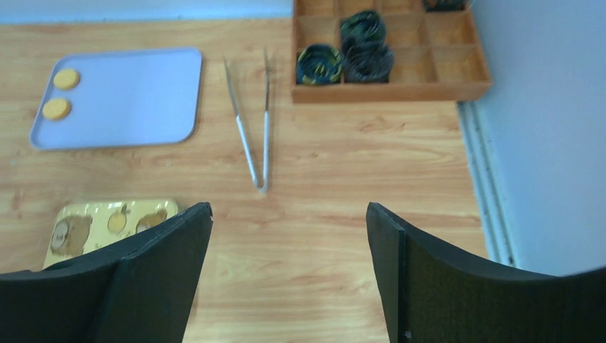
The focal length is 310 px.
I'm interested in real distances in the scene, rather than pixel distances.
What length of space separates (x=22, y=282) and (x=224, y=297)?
44.4 centimetres

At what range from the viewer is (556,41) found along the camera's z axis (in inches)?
16.51

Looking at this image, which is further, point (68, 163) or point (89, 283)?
point (68, 163)

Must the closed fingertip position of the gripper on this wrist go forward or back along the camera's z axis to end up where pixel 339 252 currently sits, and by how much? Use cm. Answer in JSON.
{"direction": "forward", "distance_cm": 32.3}

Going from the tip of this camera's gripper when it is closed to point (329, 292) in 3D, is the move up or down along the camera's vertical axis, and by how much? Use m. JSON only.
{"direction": "down", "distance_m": 0.161}

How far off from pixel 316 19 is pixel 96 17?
50.4cm

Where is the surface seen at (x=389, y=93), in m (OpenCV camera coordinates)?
(0.161, -0.137, 0.549)

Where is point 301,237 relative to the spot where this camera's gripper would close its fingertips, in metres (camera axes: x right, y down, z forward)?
(0.008, 0.087, 0.335)

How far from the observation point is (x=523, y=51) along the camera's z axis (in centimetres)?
48.0

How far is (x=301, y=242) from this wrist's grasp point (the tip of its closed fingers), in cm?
34.5

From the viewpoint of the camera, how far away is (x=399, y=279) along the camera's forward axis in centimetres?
10.3

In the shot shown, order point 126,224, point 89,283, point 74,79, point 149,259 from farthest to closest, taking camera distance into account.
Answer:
1. point 74,79
2. point 126,224
3. point 149,259
4. point 89,283

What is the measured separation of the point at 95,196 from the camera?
1.716 ft

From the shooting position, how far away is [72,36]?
67.0 cm

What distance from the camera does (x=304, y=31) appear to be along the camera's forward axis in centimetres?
62.8

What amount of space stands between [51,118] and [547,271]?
2.879 feet

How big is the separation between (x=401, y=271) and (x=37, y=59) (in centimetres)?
84.8

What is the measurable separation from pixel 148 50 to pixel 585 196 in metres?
0.78

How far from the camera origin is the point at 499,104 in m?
0.54

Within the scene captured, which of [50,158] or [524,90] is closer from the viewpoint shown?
[524,90]

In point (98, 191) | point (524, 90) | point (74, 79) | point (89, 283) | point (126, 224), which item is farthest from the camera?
point (74, 79)

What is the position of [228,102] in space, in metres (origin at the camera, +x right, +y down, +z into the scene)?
(-0.137, -0.129, 0.588)

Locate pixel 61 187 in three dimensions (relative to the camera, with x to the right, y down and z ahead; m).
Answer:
(-0.417, 0.031, 0.532)

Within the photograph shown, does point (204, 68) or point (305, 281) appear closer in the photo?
point (305, 281)

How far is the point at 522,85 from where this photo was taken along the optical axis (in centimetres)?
48.4

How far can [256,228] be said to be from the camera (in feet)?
1.61

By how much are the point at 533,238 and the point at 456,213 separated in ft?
0.38
